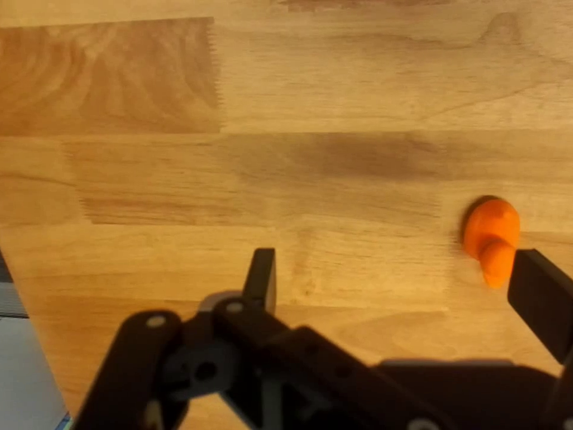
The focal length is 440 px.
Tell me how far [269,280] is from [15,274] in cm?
38.0

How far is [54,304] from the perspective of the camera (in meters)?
0.43

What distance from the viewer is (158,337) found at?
0.10m

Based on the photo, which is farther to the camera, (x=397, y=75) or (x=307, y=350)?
(x=397, y=75)

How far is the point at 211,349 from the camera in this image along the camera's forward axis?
113mm

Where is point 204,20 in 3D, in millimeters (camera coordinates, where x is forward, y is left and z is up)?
(289, 53, 127)

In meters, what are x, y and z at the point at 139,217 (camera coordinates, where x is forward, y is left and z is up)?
(0.368, 0.120, -0.002)

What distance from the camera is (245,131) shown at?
318 mm

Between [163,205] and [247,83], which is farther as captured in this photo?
[163,205]

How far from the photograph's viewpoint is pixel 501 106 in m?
0.28

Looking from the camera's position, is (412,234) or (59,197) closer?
(412,234)

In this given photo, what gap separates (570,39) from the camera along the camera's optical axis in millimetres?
254

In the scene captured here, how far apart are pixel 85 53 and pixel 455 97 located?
0.25 m

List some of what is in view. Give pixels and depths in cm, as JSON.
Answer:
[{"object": "wooden table", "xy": [136, 180], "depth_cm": 35.3}, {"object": "orange duck", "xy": [492, 232], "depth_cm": 28.7}]

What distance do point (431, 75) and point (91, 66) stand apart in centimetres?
23.4

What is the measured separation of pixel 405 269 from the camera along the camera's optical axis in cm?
34.4

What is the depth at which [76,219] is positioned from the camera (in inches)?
14.96

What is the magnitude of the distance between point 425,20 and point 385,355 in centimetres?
27.2
